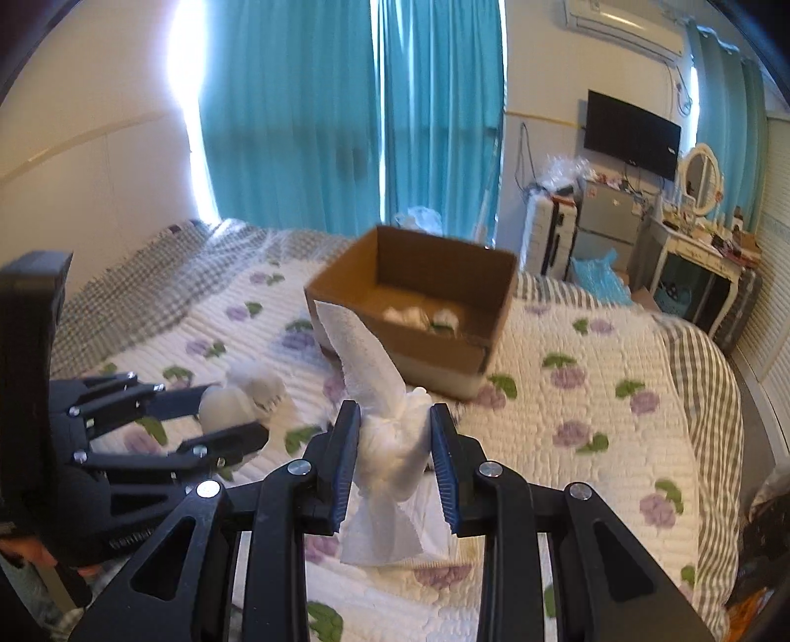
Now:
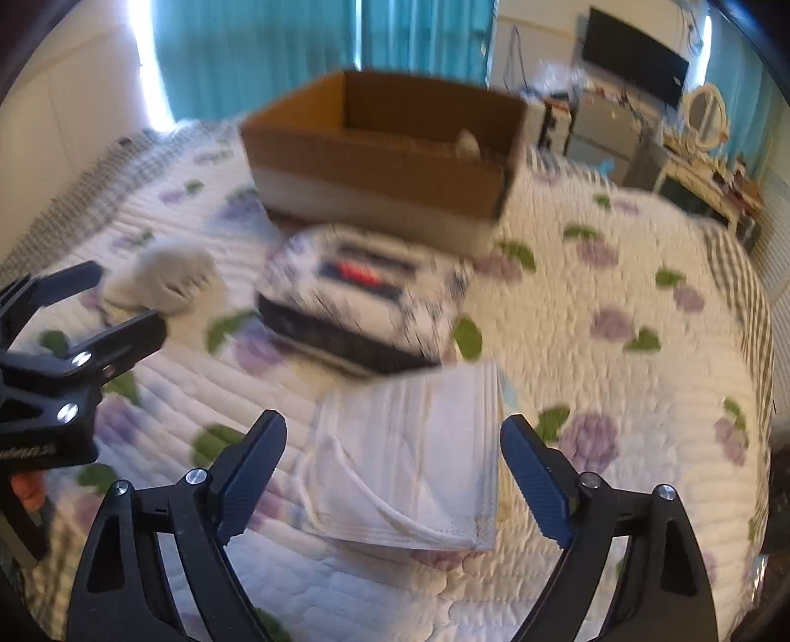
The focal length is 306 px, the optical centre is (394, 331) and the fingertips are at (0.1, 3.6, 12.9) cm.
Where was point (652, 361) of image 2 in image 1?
[596, 459]
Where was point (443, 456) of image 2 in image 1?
[435, 518]
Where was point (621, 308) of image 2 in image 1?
[581, 420]
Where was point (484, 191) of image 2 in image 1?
[472, 360]
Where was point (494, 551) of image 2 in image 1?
[469, 579]
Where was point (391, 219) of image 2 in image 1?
[411, 371]
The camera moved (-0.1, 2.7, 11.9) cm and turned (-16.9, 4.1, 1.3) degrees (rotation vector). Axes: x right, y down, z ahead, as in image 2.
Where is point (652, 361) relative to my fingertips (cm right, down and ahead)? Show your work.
Same point in image 1: (596, 459)
Lens distortion: too large to triangulate
Estimated depth ≈ 17.4 cm
Right of the camera ≈ 20.2 cm
Down from the camera ≈ 2.3 cm
From the fingertips = (right, down, depth) − fingertips = (20.2, 2.3, 17.4) − (0.1, 3.6, 12.9) = (20.1, -1.3, 4.5) cm
Would the fingertips close on that exact spot? no
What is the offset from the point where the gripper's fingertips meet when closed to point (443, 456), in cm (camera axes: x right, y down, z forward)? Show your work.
Same point in image 1: (435, 518)
Lens distortion: too large to triangulate
Estimated depth ≈ 11.3 cm
Right of the camera ≈ 1.9 cm
Down from the camera ≈ 5.0 cm
From the fingertips = (right, down, depth) − fingertips = (1.9, 5.0, 11.3) − (0.1, 3.6, 12.9) = (1.8, 1.4, -1.6) cm
Would the fingertips close on that exact spot? yes
